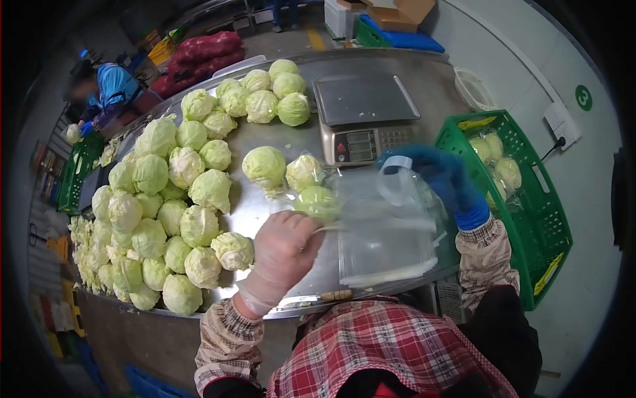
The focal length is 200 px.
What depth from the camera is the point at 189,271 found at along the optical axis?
1.507 feet

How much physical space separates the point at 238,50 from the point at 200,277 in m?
2.430

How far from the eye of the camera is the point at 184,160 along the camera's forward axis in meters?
0.516

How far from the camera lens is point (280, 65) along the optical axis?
686 millimetres

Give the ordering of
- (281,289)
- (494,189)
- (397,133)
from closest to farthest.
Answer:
(281,289), (494,189), (397,133)

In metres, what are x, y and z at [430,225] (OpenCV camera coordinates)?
(0.360, 0.082, 0.570)

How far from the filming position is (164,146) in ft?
1.654

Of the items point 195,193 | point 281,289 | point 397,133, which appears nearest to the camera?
point 281,289

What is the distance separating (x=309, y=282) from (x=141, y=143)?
71.4cm

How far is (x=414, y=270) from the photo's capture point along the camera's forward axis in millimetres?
536

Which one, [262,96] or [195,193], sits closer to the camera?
[195,193]

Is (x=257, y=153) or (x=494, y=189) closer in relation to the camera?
(x=494, y=189)

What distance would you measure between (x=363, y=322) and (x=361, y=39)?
1.716 m

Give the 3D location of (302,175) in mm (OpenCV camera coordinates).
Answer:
(-40, -65, 549)

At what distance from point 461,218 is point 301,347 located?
31.1cm

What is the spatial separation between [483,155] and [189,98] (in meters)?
1.068

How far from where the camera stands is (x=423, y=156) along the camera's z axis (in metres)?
0.206

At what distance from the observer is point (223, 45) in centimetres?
151.8

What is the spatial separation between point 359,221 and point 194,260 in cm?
47.7

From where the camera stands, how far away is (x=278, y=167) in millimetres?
569

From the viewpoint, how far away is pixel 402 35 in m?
0.868

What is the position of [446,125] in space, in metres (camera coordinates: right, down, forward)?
(0.379, -0.216, 0.480)
